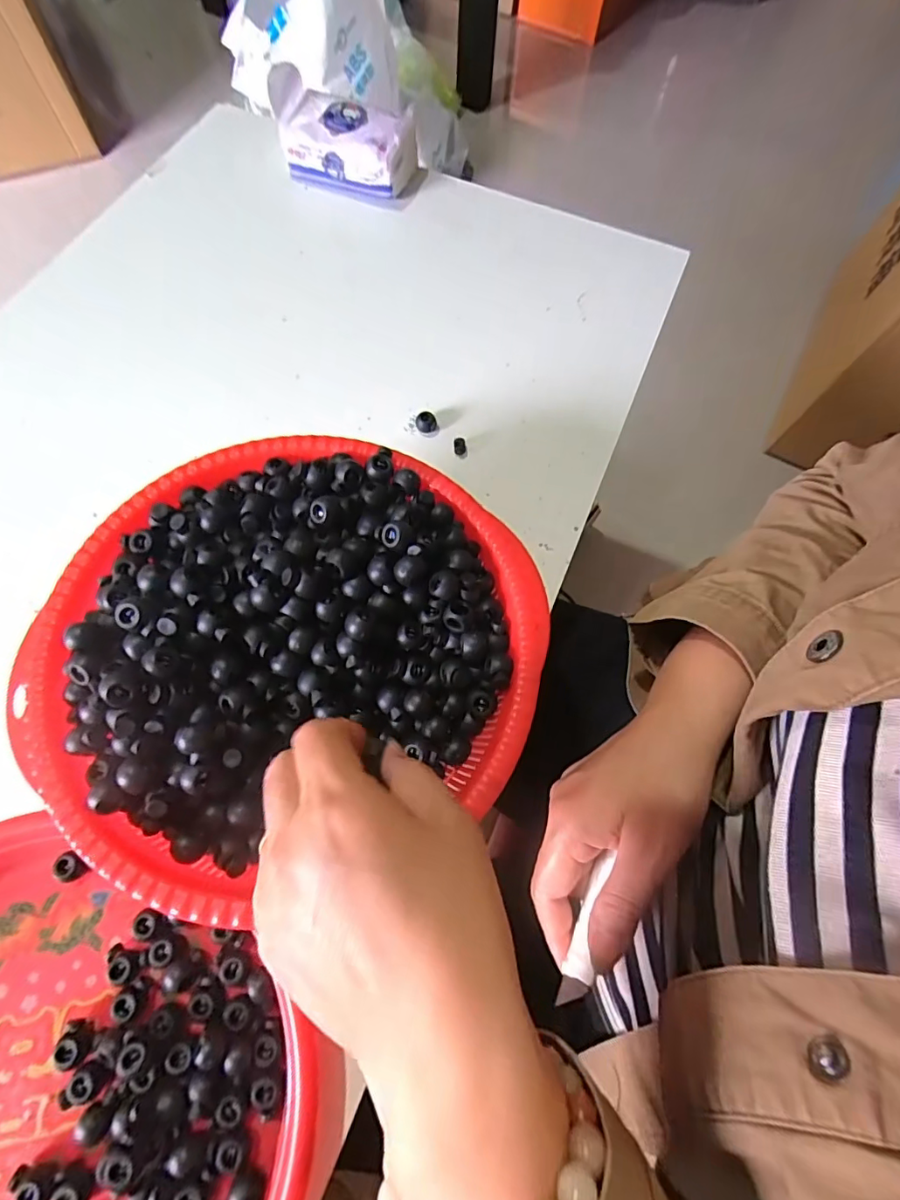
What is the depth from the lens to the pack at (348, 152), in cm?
48.5
